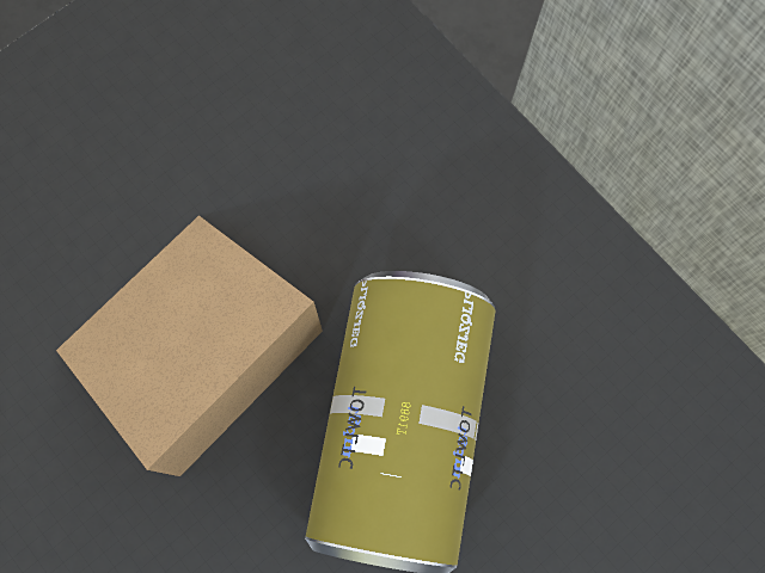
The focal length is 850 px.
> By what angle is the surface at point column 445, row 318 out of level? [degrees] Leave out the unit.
17
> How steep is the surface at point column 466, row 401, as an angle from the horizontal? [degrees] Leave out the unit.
49
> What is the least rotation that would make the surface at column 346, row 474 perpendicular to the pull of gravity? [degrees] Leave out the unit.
37
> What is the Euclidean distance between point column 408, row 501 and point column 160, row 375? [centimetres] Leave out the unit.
12.4
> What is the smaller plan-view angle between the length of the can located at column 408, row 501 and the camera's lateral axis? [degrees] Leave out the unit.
80
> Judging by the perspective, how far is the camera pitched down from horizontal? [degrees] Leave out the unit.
75
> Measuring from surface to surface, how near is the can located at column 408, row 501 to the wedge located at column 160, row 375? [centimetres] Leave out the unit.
1.4
